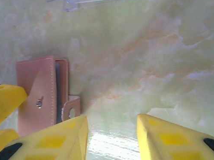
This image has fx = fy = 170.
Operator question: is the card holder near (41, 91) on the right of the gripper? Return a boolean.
false
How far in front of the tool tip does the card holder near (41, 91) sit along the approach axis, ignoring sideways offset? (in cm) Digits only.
8.5
